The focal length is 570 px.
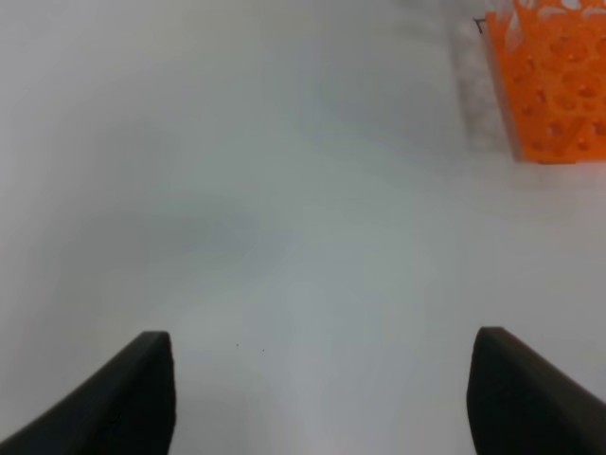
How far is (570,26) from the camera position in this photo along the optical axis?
17.16 inches

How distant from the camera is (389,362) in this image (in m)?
0.363

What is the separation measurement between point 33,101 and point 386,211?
0.950 feet

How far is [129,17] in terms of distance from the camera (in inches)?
20.09

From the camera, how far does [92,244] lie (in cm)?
39.5

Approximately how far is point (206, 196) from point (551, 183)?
26.0 cm

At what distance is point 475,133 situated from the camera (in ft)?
1.514

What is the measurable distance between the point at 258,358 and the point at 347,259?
9.3cm

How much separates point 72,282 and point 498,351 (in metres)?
0.332

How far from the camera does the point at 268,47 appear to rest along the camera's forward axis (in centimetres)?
50.0

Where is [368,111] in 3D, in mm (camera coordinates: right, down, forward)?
(49, -97, 468)

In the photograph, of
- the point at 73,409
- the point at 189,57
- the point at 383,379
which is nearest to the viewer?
the point at 73,409

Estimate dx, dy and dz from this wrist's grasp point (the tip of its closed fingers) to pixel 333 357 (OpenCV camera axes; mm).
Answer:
(13, 50, 239)

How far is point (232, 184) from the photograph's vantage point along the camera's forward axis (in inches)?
16.77

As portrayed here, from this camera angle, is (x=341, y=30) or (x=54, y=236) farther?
(x=341, y=30)

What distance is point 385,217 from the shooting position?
418 millimetres

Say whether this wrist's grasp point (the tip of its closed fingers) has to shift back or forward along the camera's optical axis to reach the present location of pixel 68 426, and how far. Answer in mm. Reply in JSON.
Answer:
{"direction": "back", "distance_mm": 39}

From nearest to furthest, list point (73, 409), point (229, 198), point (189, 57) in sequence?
point (73, 409)
point (229, 198)
point (189, 57)

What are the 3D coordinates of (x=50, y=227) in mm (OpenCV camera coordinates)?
(-178, -3, 401)

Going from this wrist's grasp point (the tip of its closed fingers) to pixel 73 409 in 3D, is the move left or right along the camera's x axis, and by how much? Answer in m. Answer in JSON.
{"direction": "left", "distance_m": 0.039}

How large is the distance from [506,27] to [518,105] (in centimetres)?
7.1

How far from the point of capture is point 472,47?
510 millimetres

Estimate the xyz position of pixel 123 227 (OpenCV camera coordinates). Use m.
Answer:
(-0.129, -0.002, 0.403)

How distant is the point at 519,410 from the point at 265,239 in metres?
0.313

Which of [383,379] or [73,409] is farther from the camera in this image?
[383,379]

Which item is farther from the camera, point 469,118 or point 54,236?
point 469,118

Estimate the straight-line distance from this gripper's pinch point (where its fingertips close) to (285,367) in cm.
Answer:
24.1
